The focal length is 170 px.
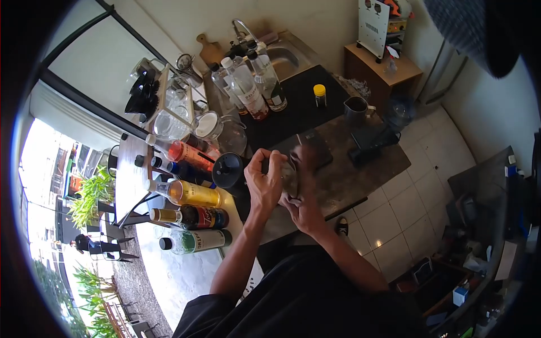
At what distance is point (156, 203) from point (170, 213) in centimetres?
139.8

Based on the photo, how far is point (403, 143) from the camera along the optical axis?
1.195 m

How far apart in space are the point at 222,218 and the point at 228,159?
0.693 ft

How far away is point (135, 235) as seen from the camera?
1990 millimetres

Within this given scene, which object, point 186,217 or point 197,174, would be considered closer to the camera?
point 186,217

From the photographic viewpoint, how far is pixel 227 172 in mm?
444

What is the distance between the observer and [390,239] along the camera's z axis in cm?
104.2

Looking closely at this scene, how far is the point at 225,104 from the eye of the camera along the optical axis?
0.765 metres

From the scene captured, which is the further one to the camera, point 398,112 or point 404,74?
point 398,112

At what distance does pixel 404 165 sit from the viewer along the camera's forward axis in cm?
47.6

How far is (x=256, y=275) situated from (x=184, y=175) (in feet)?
1.322

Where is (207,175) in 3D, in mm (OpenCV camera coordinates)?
(-256, 16, 565)

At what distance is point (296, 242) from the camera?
609 mm

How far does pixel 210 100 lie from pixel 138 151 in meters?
0.900

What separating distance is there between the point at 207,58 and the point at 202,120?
22.45 inches

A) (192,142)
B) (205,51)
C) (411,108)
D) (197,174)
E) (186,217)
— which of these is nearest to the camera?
(186,217)

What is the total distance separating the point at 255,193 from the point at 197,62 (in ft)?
3.115

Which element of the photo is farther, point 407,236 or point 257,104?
point 407,236

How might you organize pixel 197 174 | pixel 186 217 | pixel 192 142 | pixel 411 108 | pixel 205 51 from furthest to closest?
pixel 411 108, pixel 205 51, pixel 192 142, pixel 197 174, pixel 186 217

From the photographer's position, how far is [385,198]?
1136 millimetres

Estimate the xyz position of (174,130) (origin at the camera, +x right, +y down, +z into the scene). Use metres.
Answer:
(-0.395, -0.152, 0.536)

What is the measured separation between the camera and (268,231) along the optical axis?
56.3 cm

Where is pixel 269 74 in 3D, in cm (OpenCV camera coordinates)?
(-4.0, -31.9, 50.9)
